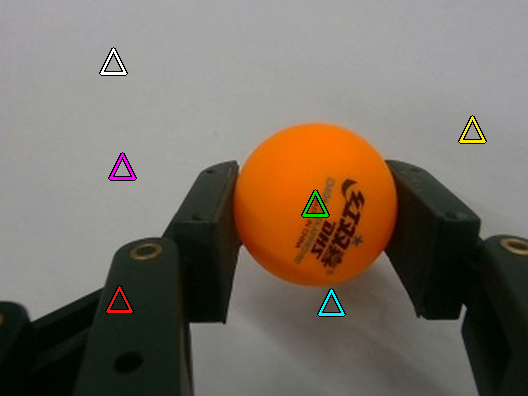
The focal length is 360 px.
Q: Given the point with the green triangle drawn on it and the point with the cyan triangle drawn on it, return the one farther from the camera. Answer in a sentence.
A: Comparing the point with the green triangle drawn on it with the point with the cyan triangle drawn on it, the object at greater depth is the point with the cyan triangle drawn on it.
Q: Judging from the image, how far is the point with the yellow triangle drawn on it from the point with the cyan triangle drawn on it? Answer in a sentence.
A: A string stretched from the point with the yellow triangle drawn on it to the point with the cyan triangle drawn on it would measure 9.2 centimetres.
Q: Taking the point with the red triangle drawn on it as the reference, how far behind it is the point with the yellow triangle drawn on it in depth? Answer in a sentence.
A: The depth gap between the point with the red triangle drawn on it and the farther point with the yellow triangle drawn on it is 7.8 centimetres.
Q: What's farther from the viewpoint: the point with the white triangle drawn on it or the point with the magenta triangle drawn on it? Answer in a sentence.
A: Of the point with the white triangle drawn on it and the point with the magenta triangle drawn on it, the one sitting further away is the point with the white triangle drawn on it.
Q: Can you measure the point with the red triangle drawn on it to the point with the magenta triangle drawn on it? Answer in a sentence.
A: In the real scene, the point with the red triangle drawn on it and the point with the magenta triangle drawn on it are separated by 11.0 centimetres, point to point.
